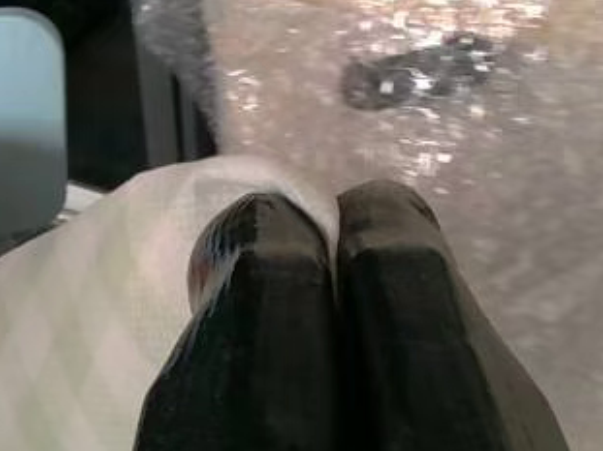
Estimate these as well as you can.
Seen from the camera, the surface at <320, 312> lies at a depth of 6.8 centimetres.
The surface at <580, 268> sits 24.9 centimetres from the camera.
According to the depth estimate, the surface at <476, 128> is 24.7 centimetres from the camera.
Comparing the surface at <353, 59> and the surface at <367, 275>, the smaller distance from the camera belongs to the surface at <367, 275>.
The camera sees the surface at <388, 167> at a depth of 26.8 centimetres.
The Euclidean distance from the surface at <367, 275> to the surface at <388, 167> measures 19.8 centimetres.
